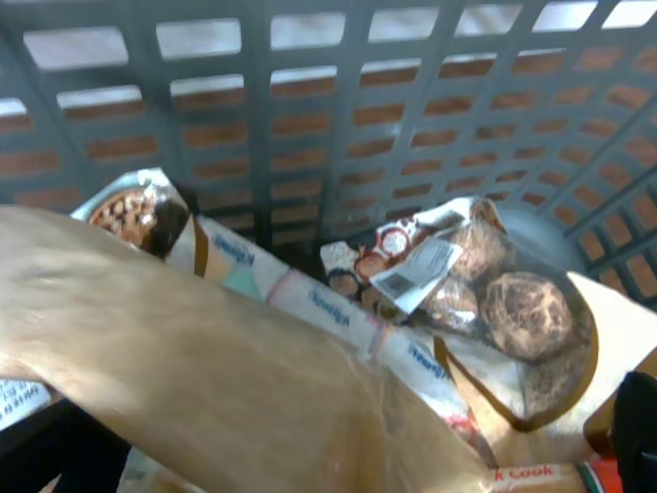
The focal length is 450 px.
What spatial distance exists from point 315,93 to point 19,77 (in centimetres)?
9.7

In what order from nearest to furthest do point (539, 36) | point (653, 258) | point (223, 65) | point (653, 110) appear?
point (223, 65), point (539, 36), point (653, 110), point (653, 258)

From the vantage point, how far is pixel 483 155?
0.251 m

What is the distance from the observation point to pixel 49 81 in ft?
0.459

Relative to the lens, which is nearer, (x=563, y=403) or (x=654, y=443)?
(x=654, y=443)

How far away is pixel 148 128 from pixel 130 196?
3.5cm

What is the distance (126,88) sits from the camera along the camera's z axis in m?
0.150

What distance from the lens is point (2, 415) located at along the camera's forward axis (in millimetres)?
132

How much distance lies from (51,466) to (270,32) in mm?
132

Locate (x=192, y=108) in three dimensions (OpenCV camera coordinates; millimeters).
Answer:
(-50, -50, 165)

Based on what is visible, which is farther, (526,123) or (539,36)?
(526,123)

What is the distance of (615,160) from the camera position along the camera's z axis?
258 millimetres

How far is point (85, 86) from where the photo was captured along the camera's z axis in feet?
0.476

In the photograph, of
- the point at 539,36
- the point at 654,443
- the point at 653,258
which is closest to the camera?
the point at 654,443

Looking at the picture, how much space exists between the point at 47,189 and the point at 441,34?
16.4cm

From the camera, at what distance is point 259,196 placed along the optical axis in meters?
0.222

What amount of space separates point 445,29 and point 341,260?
147mm

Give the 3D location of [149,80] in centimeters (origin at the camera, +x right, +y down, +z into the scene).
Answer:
(-5.9, -5.5, 14.9)

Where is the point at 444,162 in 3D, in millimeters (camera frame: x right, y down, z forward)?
(65, -47, 246)

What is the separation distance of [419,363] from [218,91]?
14.5cm

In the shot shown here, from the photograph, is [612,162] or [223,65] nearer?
[223,65]

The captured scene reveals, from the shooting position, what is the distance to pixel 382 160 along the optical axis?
8.95 inches

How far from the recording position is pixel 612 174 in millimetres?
264
